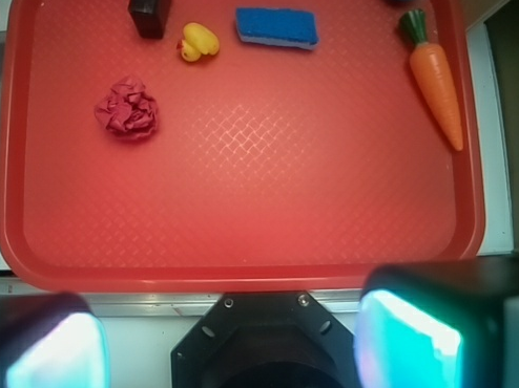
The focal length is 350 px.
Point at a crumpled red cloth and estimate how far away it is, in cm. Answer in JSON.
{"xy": [126, 109], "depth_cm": 25.7}
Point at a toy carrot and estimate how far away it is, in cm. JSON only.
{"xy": [435, 89], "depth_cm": 29.0}
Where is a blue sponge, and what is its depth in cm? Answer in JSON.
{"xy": [276, 26], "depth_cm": 28.8}
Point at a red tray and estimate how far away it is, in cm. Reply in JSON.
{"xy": [264, 209], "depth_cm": 29.3}
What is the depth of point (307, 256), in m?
0.290
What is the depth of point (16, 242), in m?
0.280
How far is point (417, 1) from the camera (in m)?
0.314
